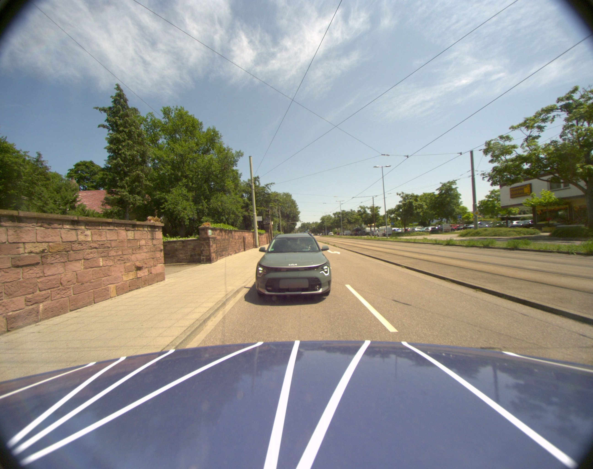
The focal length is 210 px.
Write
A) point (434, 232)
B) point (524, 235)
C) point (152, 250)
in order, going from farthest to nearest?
point (434, 232) > point (524, 235) > point (152, 250)

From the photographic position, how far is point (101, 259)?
4.96m

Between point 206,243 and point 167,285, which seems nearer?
point 167,285

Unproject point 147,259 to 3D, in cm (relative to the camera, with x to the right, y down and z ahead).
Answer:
(-465, 71, 645)

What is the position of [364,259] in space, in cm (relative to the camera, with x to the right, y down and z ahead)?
(415, 138, 1292)

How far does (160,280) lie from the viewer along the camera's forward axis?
697 cm

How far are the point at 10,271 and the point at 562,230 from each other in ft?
95.5

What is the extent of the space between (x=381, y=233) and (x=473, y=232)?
21789mm

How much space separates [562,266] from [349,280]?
24.9 feet

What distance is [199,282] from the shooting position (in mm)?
7518

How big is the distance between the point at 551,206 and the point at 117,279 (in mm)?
37218

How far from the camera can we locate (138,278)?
6.03 m

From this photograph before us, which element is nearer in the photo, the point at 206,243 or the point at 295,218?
the point at 206,243

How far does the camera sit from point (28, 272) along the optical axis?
141 inches

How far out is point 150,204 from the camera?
3167cm

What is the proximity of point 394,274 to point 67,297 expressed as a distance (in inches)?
367

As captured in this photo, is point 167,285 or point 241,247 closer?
point 167,285

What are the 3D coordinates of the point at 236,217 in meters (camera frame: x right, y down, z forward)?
(-10.33, -3.29, 35.30)

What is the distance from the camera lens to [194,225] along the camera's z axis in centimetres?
4223

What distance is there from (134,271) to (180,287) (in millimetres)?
1334

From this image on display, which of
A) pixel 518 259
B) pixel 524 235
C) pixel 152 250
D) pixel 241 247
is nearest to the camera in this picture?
pixel 152 250

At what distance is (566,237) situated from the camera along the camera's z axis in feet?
53.0

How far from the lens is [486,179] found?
2035 cm
